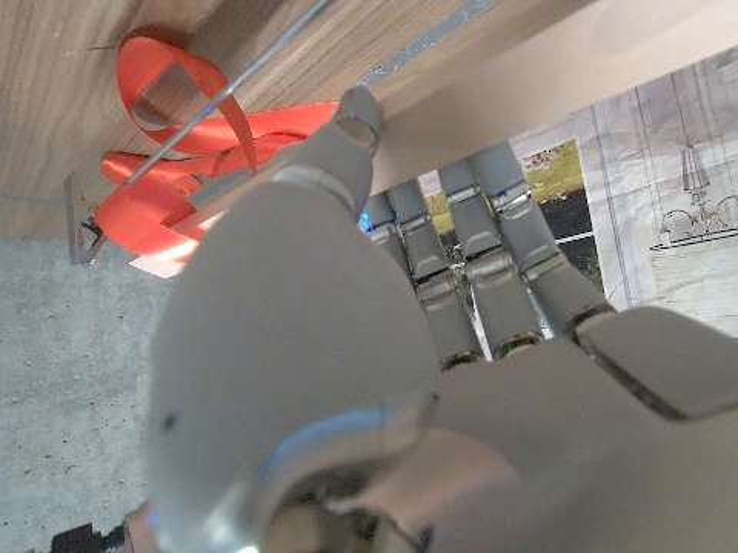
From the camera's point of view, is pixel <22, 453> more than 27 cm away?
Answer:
Yes.
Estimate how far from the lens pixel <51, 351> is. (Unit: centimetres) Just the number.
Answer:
70.1
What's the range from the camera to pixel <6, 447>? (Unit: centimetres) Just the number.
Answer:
64.0
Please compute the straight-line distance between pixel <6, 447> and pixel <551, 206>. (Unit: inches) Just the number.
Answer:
38.2
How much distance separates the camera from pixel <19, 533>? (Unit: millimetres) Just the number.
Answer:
633
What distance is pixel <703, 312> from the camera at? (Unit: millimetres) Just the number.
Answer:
366
